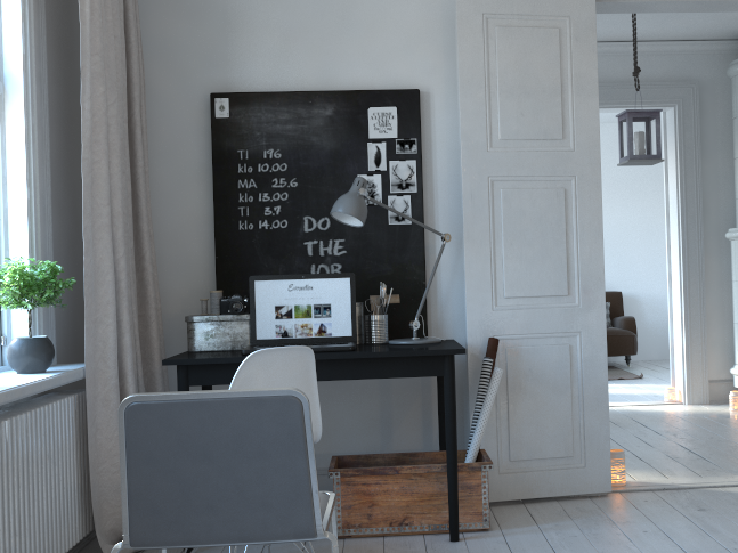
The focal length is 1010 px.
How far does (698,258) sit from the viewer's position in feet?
25.1

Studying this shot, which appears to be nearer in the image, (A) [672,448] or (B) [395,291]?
(B) [395,291]

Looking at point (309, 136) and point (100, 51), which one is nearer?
point (100, 51)

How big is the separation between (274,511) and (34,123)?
214 centimetres

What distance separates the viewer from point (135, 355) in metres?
4.16

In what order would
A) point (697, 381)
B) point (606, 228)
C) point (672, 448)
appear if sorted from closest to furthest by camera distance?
point (672, 448) → point (697, 381) → point (606, 228)

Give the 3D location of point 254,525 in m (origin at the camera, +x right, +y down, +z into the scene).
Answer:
(-0.26, 0.57, 2.36)

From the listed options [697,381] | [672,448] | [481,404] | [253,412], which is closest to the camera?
[253,412]

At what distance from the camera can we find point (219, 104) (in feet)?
15.3

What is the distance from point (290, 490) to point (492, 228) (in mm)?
2417

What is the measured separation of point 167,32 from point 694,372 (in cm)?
488

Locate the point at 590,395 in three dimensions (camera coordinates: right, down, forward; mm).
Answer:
(1018, 546, 4591)

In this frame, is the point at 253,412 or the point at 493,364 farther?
the point at 493,364

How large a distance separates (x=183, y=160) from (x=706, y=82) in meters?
4.69

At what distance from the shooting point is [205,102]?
4.71m

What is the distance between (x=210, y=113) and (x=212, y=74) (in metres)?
0.18

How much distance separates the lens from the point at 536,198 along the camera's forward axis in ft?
15.0

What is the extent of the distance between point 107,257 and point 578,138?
7.01ft

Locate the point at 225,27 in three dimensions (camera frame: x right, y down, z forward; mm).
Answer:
(-655, -1141, 4711)

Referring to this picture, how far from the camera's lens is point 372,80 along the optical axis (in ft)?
15.4

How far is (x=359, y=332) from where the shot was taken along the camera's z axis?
447cm

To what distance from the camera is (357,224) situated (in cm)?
427

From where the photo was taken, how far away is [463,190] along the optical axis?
178 inches
